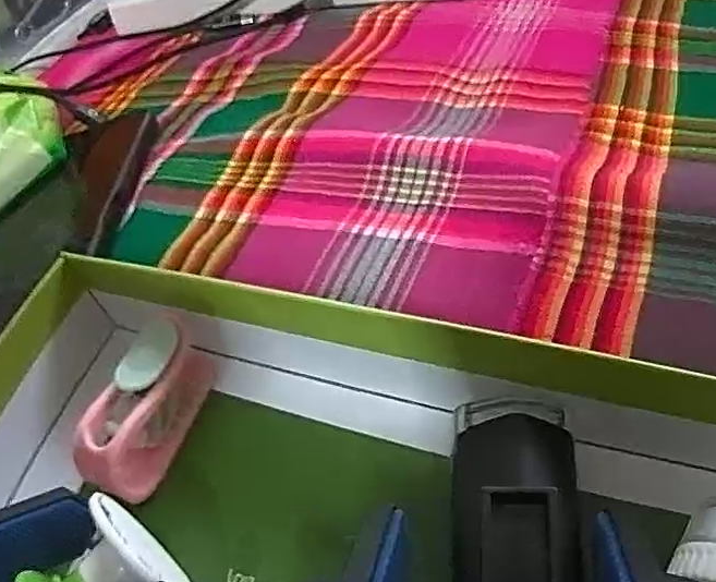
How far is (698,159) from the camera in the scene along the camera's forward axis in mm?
197

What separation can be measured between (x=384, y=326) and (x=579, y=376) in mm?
42

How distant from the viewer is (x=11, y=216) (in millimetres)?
278

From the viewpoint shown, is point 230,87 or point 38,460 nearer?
point 38,460

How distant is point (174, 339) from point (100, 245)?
0.090 meters

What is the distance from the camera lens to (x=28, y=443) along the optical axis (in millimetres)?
187

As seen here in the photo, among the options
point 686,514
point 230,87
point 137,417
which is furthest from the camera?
point 230,87

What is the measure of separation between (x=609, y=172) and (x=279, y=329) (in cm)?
11.1

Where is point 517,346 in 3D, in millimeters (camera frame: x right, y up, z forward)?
(31, -11, 128)

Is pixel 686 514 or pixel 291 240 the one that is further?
pixel 291 240

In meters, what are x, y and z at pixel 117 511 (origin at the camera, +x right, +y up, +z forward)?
(-0.054, -0.046, 0.134)

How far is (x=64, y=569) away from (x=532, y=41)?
0.857 ft

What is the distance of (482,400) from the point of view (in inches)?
5.72

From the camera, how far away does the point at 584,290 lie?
0.175 meters

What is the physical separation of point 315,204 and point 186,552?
0.122m

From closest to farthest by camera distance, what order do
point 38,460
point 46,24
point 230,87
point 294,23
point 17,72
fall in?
point 38,460 < point 230,87 < point 294,23 < point 17,72 < point 46,24

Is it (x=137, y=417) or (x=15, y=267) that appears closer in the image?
(x=137, y=417)

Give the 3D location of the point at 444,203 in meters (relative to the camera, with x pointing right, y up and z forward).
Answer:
(0.027, 0.028, 0.211)

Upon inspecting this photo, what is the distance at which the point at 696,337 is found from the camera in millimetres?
156

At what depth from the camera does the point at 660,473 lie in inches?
5.18

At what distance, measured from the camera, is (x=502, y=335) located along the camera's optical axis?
12.8 cm

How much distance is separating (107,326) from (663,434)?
0.170 m

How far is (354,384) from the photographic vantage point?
0.543 feet
